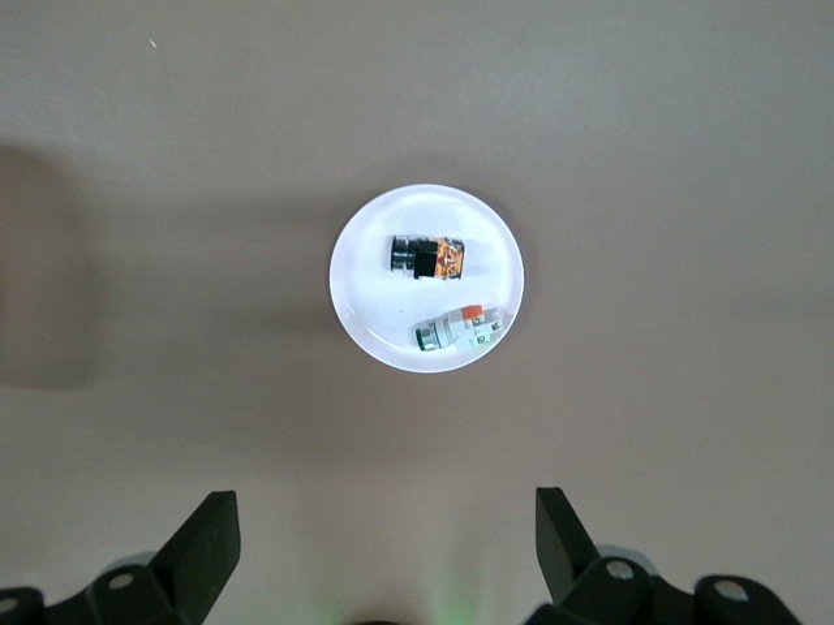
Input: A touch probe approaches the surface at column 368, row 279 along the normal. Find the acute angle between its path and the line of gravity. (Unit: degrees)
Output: About 3 deg
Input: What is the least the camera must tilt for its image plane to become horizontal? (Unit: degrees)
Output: About 18 deg
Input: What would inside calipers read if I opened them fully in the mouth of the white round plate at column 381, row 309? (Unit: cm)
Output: About 17.4 centimeters
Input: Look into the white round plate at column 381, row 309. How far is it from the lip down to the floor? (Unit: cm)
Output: About 1.4 centimeters
